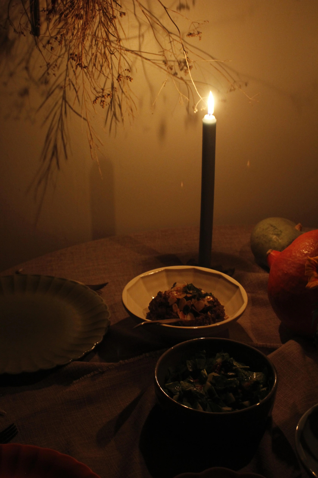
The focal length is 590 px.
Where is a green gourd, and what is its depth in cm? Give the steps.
Location: (272, 237)
Opposite edges: (251, 251), (300, 223)
Apparent size = sqrt((300 - 251)**2 + (251 - 223)**2) = 56 px
Real size ~ 9.9 cm
Distance from the camera = focal length * real size / apparent size = 590 * 9.9 / 56 = 104.3 cm
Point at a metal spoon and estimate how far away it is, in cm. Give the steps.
Location: (158, 321)
Opposite edges: (133, 327), (180, 319)
Apparent size = sqrt((180 - 133)**2 + (327 - 319)**2) = 48 px
Real size ~ 6.6 cm
Distance from the camera = focal length * real size / apparent size = 590 * 6.6 / 48 = 81.1 cm
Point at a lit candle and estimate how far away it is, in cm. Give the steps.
Location: (207, 186)
Opposite edges: (204, 266), (210, 91)
Apparent size = sqrt((210 - 204)**2 + (266 - 91)**2) = 175 px
Real size ~ 29.0 cm
Distance from the camera = focal length * real size / apparent size = 590 * 29.0 / 175 = 97.8 cm
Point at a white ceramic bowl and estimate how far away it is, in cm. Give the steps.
Location: (188, 275)
Opposite edges: (122, 294), (247, 301)
Apparent size = sqrt((247 - 122)**2 + (301 - 294)**2) = 125 px
Real size ~ 19.5 cm
Distance from the camera = focal length * real size / apparent size = 590 * 19.5 / 125 = 92.0 cm
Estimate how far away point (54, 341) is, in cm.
84.4
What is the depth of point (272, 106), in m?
1.428
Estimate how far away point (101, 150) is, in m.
1.395
